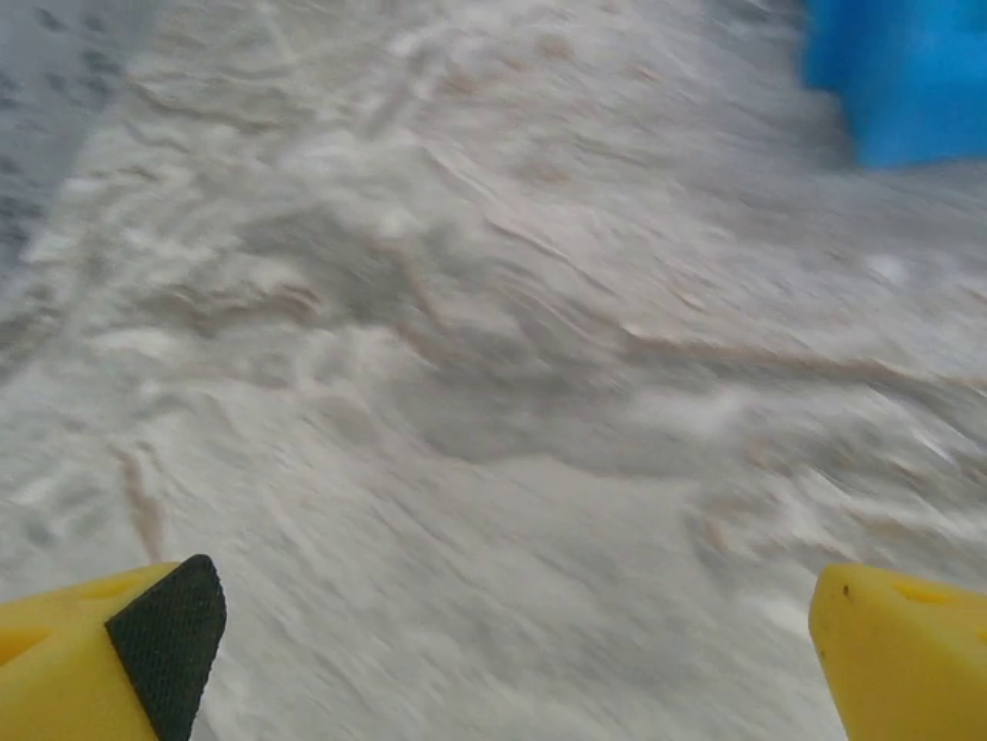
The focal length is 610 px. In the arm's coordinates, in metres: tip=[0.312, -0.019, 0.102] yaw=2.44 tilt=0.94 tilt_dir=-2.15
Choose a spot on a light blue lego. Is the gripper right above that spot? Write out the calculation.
Light blue lego: at (902, 62)
Where the gripper would land: (562, 638)
Offset right in the picture: about 0.105 m
Offset up in the picture: about 0.137 m
Picture right, in the arm's axes = (cos(yaw), sin(yaw)) = (cos(2.44), sin(2.44)) = (-0.764, 0.645)
Picture up, in the arm's axes = (-sin(yaw), cos(yaw)) = (-0.645, -0.764)
Move = offset right * picture right + offset up * picture up = 0.105 * (-0.764, 0.645) + 0.137 * (-0.645, -0.764) = (-0.169, -0.037) m
Goal = tip + move = (0.312, -0.019) + (-0.169, -0.037) = (0.143, -0.056) m
Distance to move = sqrt((-0.169)^2 + (-0.037)^2) = 0.173 m
Lined up (within 0.02 m)? 0.173 >= 0.02, so no
